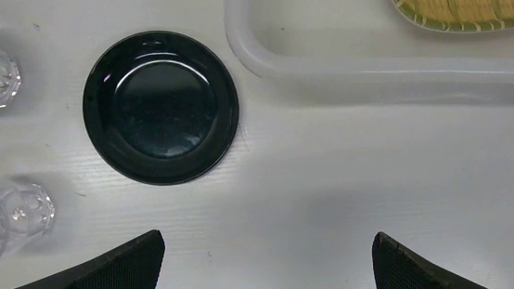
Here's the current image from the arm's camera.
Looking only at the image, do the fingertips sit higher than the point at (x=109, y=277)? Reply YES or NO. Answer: YES
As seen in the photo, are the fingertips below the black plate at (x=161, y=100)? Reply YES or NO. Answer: YES
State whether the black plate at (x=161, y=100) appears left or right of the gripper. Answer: left
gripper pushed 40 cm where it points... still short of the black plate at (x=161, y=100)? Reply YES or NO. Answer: NO
